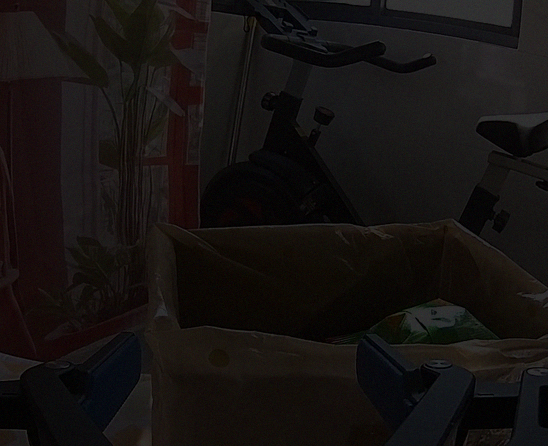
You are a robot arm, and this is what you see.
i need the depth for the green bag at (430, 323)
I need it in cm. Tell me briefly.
Looks like 32.8 cm.
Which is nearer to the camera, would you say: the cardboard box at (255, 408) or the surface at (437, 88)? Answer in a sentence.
The cardboard box at (255, 408) is the nearer one.
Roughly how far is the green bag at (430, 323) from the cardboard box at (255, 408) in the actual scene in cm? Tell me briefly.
Roughly 15.9 cm in a straight line.
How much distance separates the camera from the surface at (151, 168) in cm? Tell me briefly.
Looks like 99.4 cm.
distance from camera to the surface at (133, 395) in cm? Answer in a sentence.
It's 48.1 cm away.
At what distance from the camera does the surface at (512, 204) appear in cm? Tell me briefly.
Roughly 115.4 cm from the viewpoint.
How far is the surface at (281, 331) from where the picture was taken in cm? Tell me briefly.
Maybe 42.8 cm.
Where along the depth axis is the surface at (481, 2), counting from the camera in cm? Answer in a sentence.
I'd estimate 120.9 cm.
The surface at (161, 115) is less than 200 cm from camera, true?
yes
